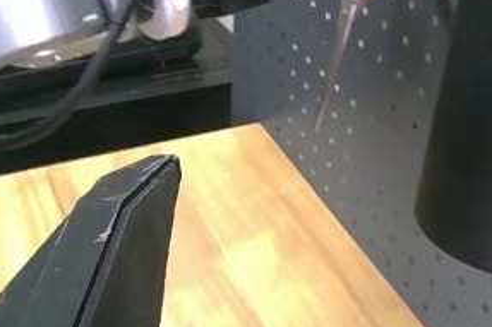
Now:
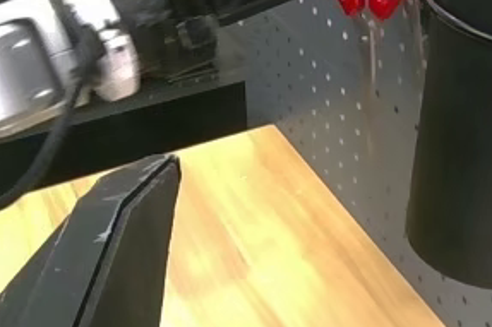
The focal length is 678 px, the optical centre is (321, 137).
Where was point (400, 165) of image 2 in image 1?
[393, 164]
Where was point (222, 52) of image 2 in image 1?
[206, 54]
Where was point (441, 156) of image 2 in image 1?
[463, 129]
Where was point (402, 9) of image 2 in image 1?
out of view
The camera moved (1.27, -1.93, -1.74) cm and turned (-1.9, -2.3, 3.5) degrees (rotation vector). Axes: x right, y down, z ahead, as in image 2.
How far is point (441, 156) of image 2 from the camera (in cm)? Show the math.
In image 1: (463, 129)
Lens distortion: small
Without the rotation = (463, 129) rotated by (1.9, 2.3, -3.5) degrees = (490, 97)
Parallax in y = 97 − 156 = -59 px
Pixels from centre = 97 − 137 = -40 px
Depth = (focal length × move down − pixels from centre × move ahead) ÷ parallax = (678 × (-1.93) − (-40) × (-1.74)) ÷ (-59) = (-1308.54 − 69.6) ÷ (-59) = -1378.14 ÷ (-59) = 23.4 cm
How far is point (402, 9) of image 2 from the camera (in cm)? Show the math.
In image 1: out of view, so can't triangulate
Depth by eye ≈ 41.9 cm
